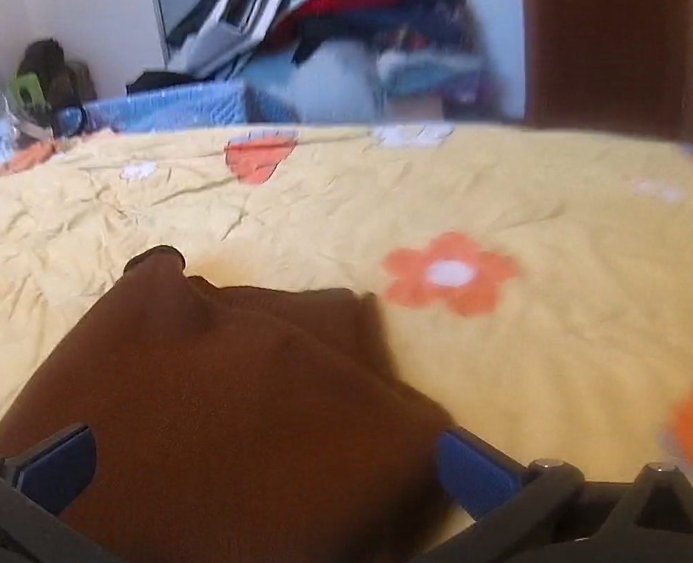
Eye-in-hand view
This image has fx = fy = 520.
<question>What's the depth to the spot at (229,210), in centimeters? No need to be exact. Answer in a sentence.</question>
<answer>Looking through the camera, the spot at (229,210) is about 49cm away.</answer>
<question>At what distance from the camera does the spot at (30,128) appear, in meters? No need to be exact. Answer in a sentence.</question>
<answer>The depth of the spot at (30,128) is 0.86m.</answer>
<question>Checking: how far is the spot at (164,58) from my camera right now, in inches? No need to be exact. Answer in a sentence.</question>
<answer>The depth of the spot at (164,58) is 96in.</answer>
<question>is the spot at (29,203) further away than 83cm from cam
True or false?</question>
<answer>False</answer>
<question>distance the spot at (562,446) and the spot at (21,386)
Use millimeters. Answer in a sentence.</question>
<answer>The distance of the spot at (562,446) from the spot at (21,386) is about 328mm.</answer>
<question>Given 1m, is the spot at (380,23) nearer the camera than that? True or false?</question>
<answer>False</answer>
